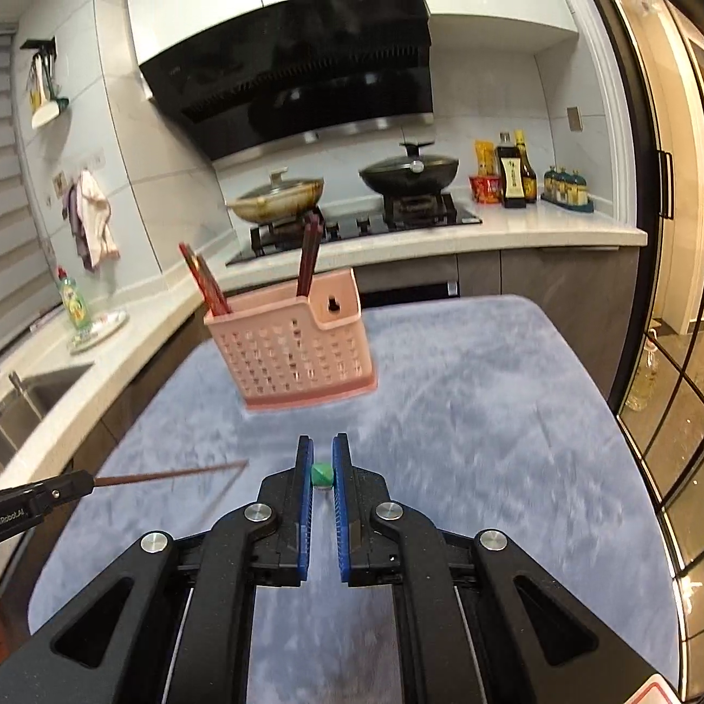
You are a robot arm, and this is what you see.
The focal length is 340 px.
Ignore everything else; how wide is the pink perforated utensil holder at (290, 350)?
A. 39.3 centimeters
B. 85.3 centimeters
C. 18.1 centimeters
C.

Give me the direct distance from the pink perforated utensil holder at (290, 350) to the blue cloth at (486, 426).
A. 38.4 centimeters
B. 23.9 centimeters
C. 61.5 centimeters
B.

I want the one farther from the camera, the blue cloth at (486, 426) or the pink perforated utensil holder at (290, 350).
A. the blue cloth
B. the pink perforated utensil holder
B.

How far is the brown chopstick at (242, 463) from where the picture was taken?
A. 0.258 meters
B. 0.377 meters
B.

